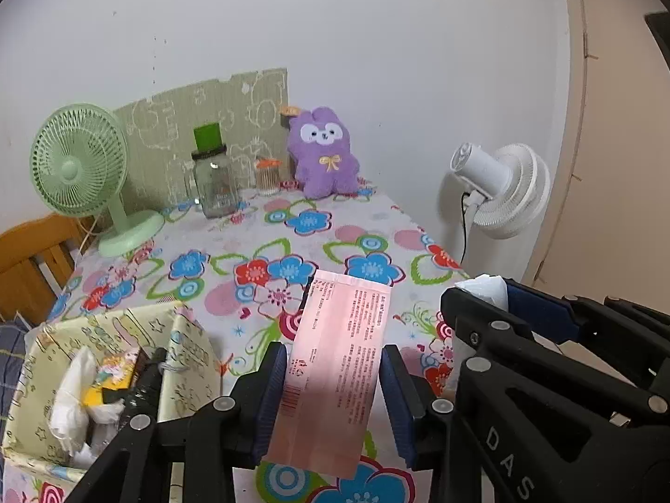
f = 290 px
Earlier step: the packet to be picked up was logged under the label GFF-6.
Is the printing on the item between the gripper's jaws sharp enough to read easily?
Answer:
No, the printing is too small and soft to read easily.
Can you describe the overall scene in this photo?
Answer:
A black gripper holds a pink packet over a table with a colorful flowered cover. A patterned storage box, a green fan, a glass jar and a purple plush toy are also on the table. A white fan stands to the right, near a pale wall.
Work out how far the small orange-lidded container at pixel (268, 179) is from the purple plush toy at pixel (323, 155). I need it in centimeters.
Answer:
13.4 centimetres
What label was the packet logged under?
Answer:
GFF-6
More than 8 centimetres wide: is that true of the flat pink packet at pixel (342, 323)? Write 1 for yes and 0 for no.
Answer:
0
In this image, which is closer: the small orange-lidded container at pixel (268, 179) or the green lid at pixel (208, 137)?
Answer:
the green lid
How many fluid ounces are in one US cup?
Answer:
One US cup contains 8 US fluid ounces.
